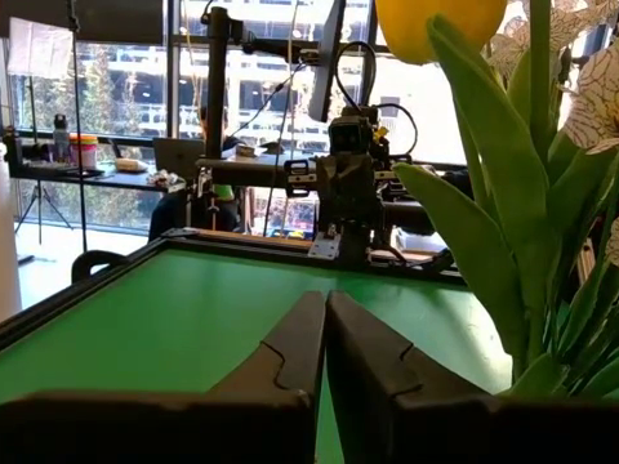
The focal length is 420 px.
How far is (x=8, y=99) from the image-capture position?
3062 millimetres

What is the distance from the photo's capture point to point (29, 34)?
299.1 cm

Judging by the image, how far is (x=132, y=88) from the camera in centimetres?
337.4

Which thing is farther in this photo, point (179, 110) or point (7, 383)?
point (179, 110)

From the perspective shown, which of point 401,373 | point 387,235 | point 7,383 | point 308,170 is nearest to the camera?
point 401,373

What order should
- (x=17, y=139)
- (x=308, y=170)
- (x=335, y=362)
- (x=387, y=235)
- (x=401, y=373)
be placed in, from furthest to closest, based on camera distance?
(x=17, y=139)
(x=387, y=235)
(x=308, y=170)
(x=335, y=362)
(x=401, y=373)

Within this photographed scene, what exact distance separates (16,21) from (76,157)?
1.44 meters

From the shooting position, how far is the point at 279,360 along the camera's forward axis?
2.63 inches

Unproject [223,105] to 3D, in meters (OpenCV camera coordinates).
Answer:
(-0.242, -0.356, 1.161)

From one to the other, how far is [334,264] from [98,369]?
0.46 meters

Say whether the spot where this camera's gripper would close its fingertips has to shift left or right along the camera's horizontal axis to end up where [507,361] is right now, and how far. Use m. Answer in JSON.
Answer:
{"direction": "right", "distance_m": 0.230}

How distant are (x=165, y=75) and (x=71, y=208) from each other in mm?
1338

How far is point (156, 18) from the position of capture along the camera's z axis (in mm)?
3266

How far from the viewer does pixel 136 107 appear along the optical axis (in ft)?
11.16

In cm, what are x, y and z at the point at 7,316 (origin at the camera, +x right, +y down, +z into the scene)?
(-152.3, 42.5, 199.6)

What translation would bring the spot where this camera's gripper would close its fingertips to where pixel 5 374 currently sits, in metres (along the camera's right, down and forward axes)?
(-0.291, 0.114, 0.264)

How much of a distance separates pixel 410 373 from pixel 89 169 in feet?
8.67

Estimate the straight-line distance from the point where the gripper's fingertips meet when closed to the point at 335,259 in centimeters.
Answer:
66.4

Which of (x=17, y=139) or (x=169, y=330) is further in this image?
(x=17, y=139)

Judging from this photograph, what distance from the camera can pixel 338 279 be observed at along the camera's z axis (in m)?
0.71

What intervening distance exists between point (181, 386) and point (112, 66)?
3644 mm

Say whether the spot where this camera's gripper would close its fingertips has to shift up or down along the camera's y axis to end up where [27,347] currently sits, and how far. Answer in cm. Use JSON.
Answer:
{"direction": "down", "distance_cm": 10.1}

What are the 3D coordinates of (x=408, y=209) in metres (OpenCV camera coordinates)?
(0.162, -0.037, 0.703)

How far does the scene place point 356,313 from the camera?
3.54 inches

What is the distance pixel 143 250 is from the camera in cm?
71.3

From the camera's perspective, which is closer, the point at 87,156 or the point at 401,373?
the point at 401,373

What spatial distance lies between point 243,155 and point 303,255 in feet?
2.00
